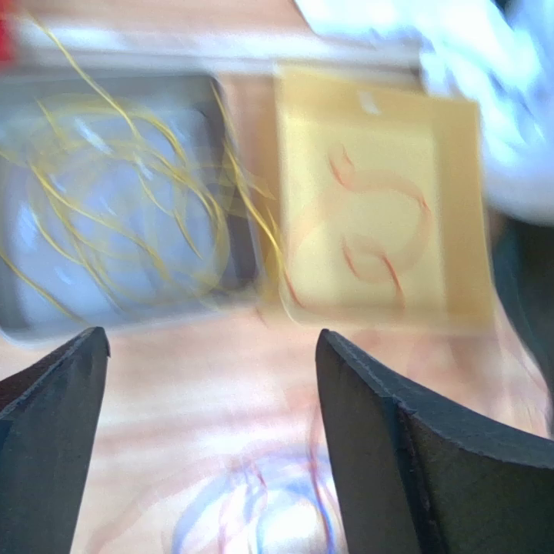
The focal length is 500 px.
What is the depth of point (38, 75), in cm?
35.0
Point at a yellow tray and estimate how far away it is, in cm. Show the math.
Pixel: (378, 210)
Opposite edges: (379, 322), (391, 89)
Span in pixels = √((391 − 379)² + (322 − 89)²) = 233 px
Real span ≈ 19.7 cm
Depth = focal length × real span / span in pixels = 500 × 19.7 / 233 = 42.3 cm
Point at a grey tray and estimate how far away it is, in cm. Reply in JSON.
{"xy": [2, 95], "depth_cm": 35.6}
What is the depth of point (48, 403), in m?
0.10
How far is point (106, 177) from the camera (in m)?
0.40
